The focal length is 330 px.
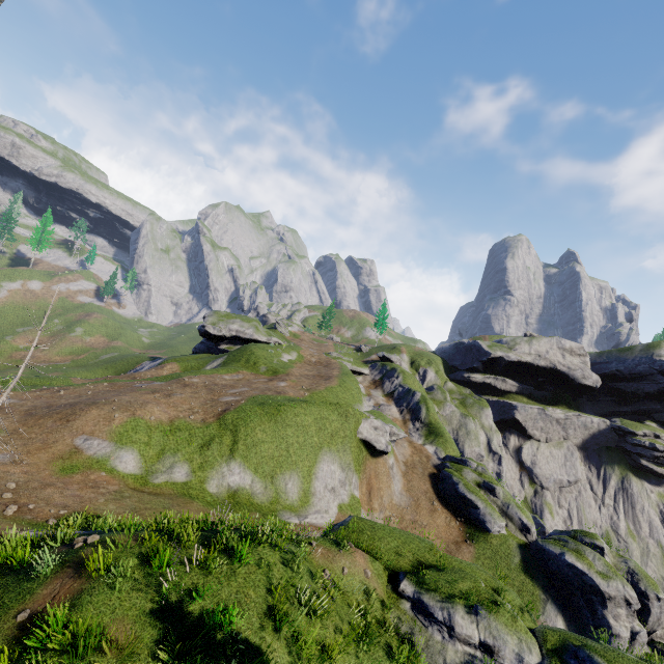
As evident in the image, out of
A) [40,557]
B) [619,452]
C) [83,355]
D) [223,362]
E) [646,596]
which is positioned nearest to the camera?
[40,557]

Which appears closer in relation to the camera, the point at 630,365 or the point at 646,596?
the point at 646,596

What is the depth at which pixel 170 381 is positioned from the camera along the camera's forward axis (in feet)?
103

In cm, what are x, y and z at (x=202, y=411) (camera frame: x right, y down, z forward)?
(-1010, 621, 2597)

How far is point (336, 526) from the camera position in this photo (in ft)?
55.9

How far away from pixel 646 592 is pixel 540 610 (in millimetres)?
6534

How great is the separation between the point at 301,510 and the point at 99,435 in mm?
13604

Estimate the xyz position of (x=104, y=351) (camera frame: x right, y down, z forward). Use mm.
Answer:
(-47201, 3978, 68812)

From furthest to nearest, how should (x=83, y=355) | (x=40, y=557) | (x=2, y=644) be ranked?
(x=83, y=355)
(x=40, y=557)
(x=2, y=644)

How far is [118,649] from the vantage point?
23.2 feet

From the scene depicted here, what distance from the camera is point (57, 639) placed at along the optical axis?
23.0 ft

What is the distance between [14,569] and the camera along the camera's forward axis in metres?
9.48

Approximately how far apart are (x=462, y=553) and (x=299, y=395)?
18.0m

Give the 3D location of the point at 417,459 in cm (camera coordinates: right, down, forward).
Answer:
(866, 1286, 3359)

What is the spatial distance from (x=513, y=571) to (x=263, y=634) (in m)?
22.7

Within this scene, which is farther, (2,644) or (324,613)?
(324,613)

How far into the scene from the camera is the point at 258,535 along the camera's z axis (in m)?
11.2

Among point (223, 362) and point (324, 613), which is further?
point (223, 362)

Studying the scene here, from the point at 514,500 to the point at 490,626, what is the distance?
18396mm

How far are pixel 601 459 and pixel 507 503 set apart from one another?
4055 centimetres

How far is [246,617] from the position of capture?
28.6ft

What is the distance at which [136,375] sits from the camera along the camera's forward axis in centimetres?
3891

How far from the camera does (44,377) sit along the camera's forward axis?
111ft
